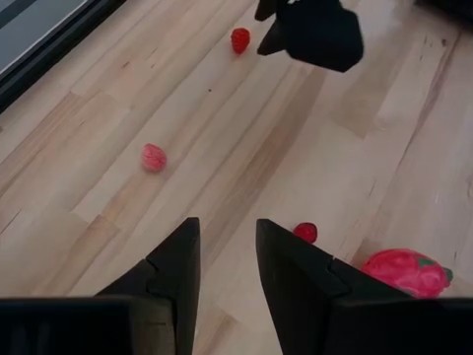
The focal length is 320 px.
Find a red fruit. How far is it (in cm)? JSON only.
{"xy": [239, 37], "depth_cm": 38.2}
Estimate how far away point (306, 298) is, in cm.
6.8
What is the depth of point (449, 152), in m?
0.366
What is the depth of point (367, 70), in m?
0.399
